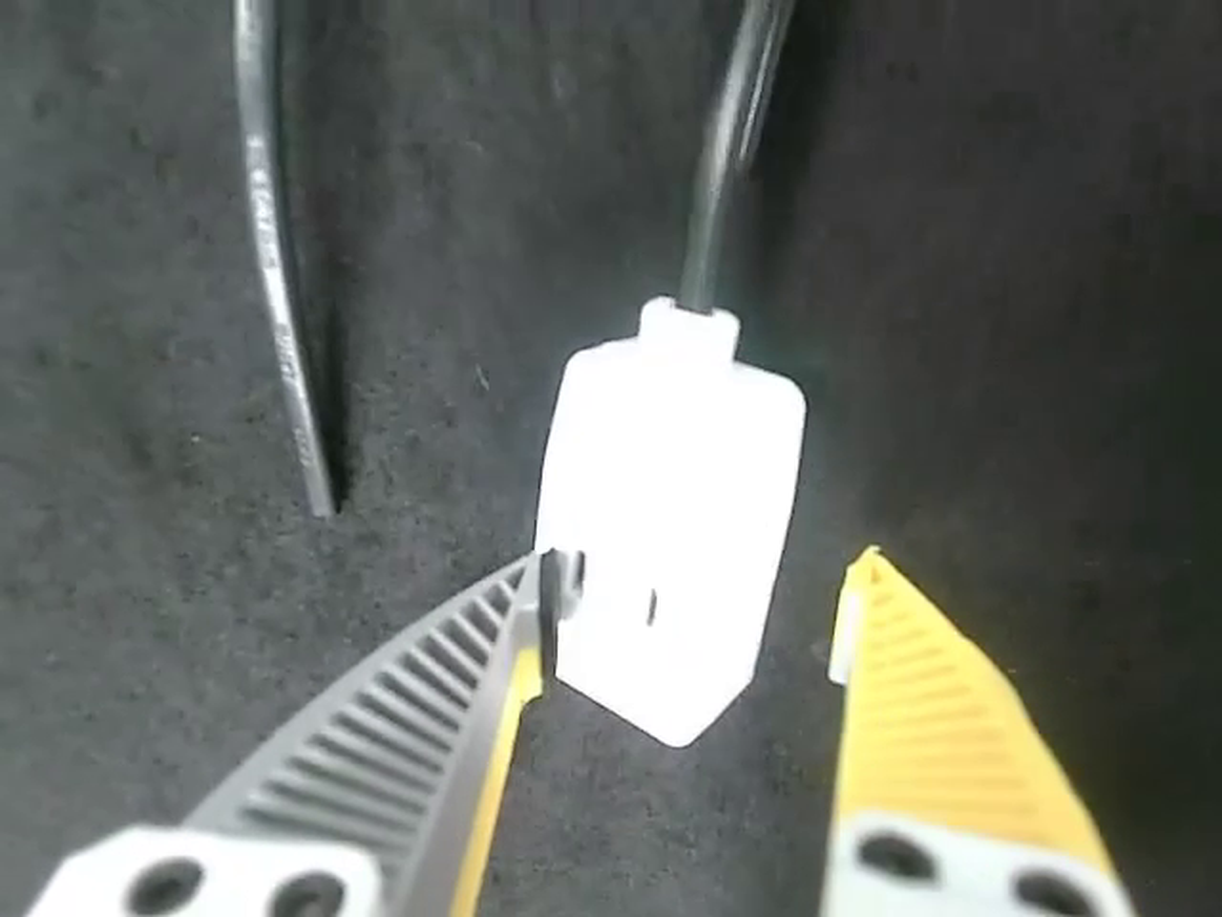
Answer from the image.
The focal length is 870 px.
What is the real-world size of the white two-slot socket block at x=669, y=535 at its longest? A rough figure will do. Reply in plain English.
The longest side of the white two-slot socket block at x=669, y=535 is approximately 5 centimeters.
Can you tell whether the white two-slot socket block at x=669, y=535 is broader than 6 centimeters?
No.
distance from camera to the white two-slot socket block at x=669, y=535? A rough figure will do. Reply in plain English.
The camera is separated from the white two-slot socket block at x=669, y=535 by 11 centimeters.
